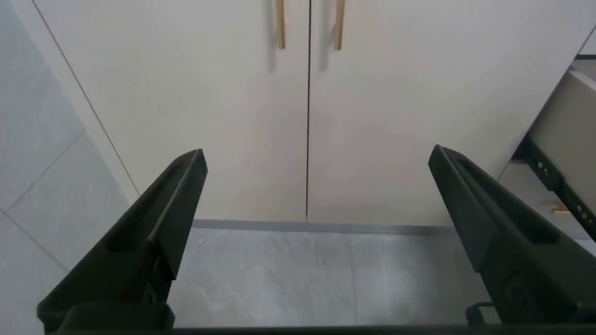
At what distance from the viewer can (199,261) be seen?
2.657 feet

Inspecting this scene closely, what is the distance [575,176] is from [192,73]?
64.0 centimetres

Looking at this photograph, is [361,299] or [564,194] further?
[361,299]

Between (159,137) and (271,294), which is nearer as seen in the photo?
(159,137)

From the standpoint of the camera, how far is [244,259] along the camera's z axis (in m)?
0.813

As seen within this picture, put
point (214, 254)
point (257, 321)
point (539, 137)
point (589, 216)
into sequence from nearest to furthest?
1. point (589, 216)
2. point (539, 137)
3. point (257, 321)
4. point (214, 254)

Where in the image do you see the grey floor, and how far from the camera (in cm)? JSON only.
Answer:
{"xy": [307, 270], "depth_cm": 79.1}

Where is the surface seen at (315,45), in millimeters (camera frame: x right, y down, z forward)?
(29, -198, 468)

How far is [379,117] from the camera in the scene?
55.3 centimetres

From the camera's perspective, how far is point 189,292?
2.469 feet

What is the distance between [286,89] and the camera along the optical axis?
522 millimetres

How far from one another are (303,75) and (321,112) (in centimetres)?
7.7

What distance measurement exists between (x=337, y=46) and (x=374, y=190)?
1.143 ft

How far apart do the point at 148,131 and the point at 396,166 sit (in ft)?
1.651

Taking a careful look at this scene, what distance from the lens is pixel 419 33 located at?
0.448 m

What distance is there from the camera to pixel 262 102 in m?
0.541

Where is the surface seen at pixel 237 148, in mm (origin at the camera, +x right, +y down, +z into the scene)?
(-120, -50, 614)

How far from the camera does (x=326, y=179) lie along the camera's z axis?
0.666m
